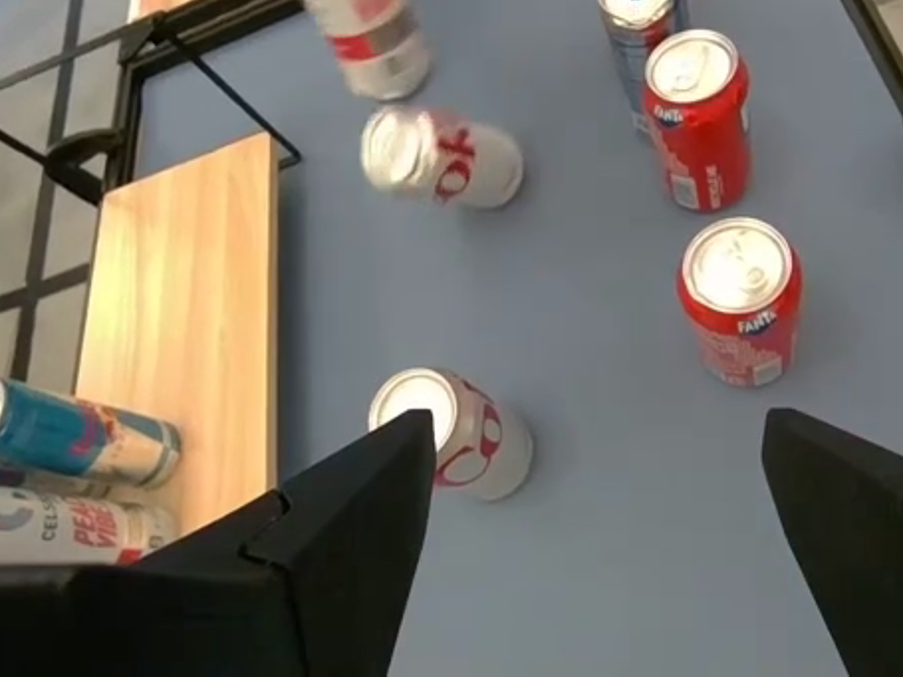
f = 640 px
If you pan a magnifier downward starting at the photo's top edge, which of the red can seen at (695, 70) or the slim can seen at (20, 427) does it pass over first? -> the red can
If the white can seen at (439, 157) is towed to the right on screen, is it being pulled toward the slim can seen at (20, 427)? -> no
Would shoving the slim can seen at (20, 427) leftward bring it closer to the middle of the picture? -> no
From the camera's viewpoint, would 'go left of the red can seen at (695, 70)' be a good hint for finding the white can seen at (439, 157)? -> yes
